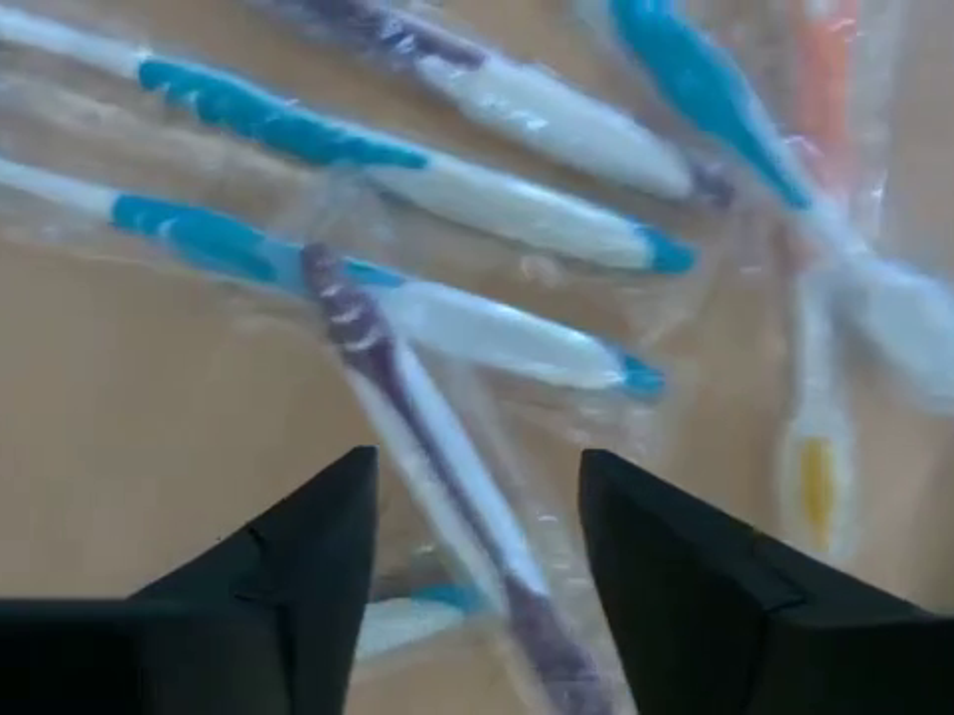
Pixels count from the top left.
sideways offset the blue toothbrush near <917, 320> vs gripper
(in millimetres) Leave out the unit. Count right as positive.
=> 90
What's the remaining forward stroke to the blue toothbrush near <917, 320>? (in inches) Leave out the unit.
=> 1.1
